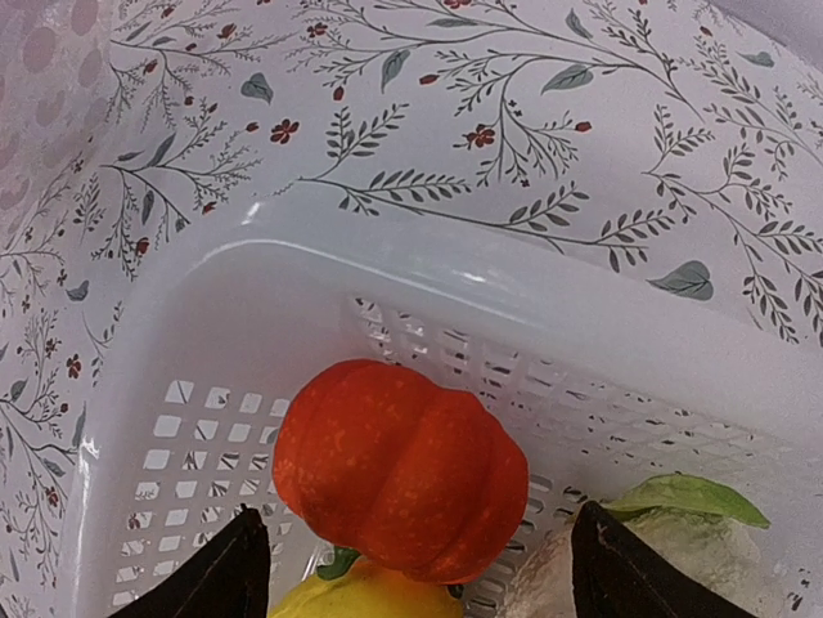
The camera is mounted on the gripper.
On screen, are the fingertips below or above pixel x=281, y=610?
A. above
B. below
A
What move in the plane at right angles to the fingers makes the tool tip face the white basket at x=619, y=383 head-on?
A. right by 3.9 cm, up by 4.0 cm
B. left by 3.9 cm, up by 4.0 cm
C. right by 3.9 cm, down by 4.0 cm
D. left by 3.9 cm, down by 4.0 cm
A
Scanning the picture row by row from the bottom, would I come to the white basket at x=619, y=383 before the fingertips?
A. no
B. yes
A
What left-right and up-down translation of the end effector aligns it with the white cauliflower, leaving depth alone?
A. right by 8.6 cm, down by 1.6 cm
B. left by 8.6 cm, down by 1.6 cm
A
